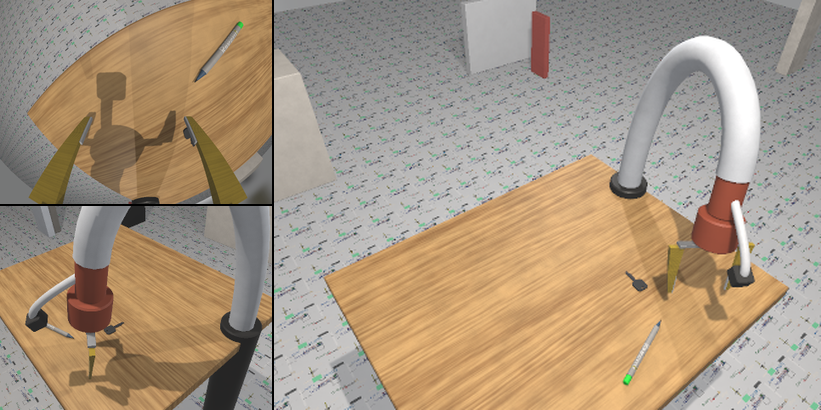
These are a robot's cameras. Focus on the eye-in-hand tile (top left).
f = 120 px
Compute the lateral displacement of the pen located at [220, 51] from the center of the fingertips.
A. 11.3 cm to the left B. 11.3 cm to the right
B
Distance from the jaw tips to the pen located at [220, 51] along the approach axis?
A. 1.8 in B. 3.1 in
A
